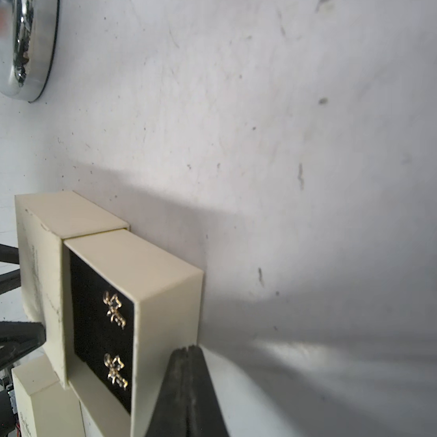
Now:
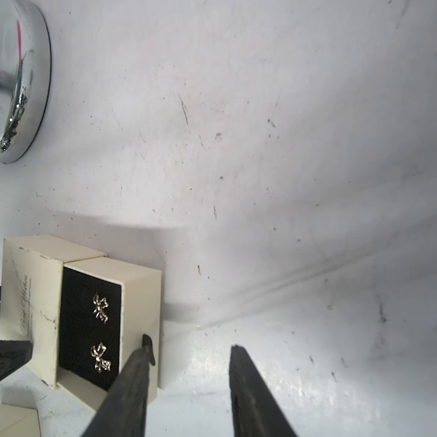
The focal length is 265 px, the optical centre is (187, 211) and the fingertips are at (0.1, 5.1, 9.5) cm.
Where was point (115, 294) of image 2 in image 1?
[127, 302]
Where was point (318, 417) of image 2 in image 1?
out of view
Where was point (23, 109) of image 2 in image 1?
[30, 24]
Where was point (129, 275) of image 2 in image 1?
[148, 286]
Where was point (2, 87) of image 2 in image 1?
out of view
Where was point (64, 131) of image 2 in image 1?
[77, 48]
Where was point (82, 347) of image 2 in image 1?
[97, 345]
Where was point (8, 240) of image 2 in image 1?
[18, 198]
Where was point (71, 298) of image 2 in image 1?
[80, 284]
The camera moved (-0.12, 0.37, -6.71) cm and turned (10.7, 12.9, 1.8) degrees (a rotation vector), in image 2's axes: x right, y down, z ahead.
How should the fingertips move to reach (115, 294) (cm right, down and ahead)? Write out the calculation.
Match in image 1: (127, 302)
Lens distortion: small
Without the rotation = (127, 302) rotated by (-10.7, -12.9, -1.8) degrees = (55, 376)
Shift in y = 376 - 294 = 82 px
Pixels from centre = 376 - 211 = 165 px
Depth = (focal length * move down - pixels from centre * move ahead) / shift = (265 * 0.37 - 165 * (-6.71)) / 82 = (98.05 - (-1107.15)) / 82 = 1205.2 / 82 = 14.7 cm
Right of the camera ~ -4.0 cm
Down from the camera ~ 4.3 cm
Offset = (right, down, depth) - fingertips = (-4.0, 4.3, 14.7) - (0.1, 5.1, 9.5) = (-4.1, -0.8, 5.2) cm
Would closing now pinch that exact spot? no
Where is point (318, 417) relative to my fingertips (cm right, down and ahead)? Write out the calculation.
Match in image 1: out of view, so can't triangulate
Depth ~ 11.6 cm
Right of the camera ~ 5.8 cm
Down from the camera ~ 8.4 cm
Offset = (right, down, depth) - fingertips = (5.8, 8.4, 11.6) - (0.1, 5.1, 9.5) = (5.7, 3.3, 2.1) cm
Would closing now pinch that exact spot? no
